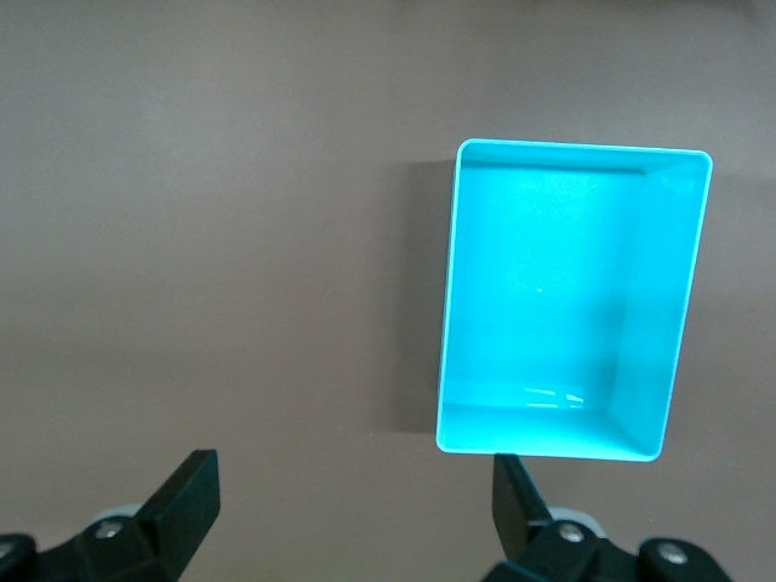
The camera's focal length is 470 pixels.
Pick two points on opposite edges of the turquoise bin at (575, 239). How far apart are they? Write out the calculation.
True span: about 25.2 cm
Edges: (447, 292), (686, 309)
Span in pixels = sqrt((686 - 447)^2 + (309 - 292)^2) = 240 px
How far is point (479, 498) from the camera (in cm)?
61.9
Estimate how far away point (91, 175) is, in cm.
54.9
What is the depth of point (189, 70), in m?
0.53
